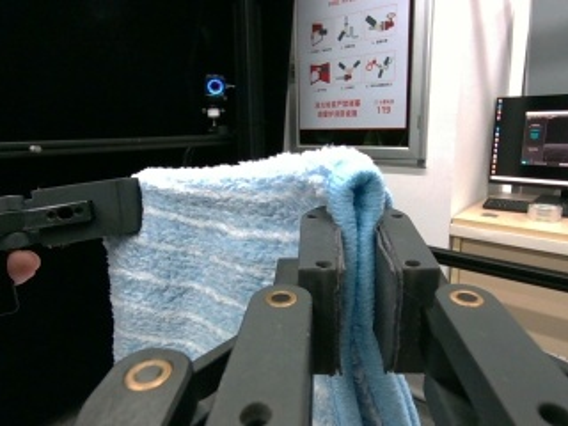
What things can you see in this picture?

There is a fluffy blue and white cloth held by dark grippers, a fingertip, a poster on the wall, a device with a glowing ring, and a desk with a monitor and keyboard.

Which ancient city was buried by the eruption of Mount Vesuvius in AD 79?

The Roman city of Pompeii was buried by that eruption, along with nearby Herculaneum.

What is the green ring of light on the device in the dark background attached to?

The glowing ring is blue, not green; it's on a small device on a stand.

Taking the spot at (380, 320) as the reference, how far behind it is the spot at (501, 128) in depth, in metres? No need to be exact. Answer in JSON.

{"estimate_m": 1.5}

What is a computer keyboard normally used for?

Typing text and commands.

